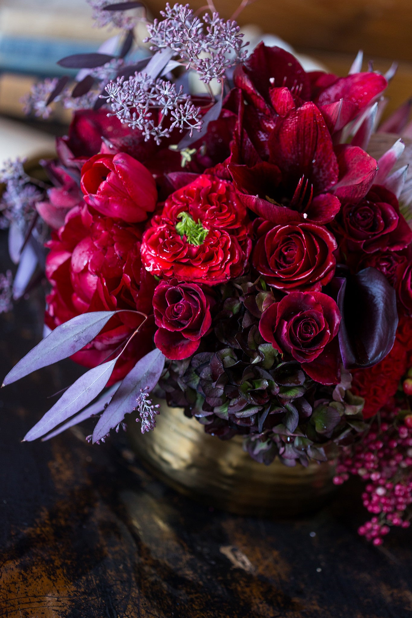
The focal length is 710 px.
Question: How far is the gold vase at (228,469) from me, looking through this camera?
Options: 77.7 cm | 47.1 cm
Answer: 47.1 cm

